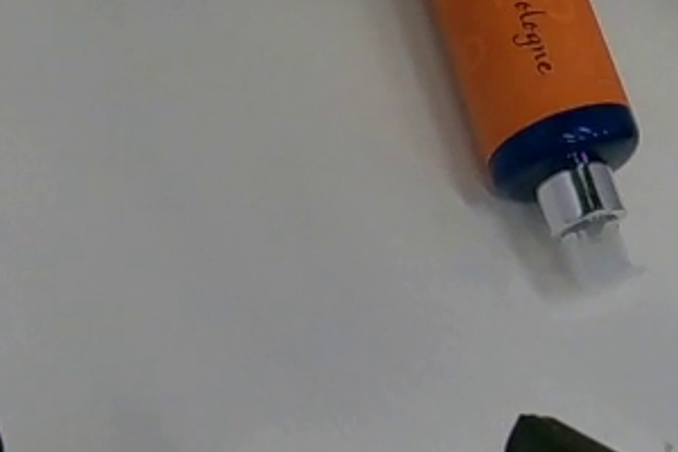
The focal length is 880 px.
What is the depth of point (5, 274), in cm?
33.2
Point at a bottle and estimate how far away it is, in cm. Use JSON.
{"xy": [552, 120], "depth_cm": 31.3}
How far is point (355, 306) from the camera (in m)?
0.340
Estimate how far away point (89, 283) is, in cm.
33.4
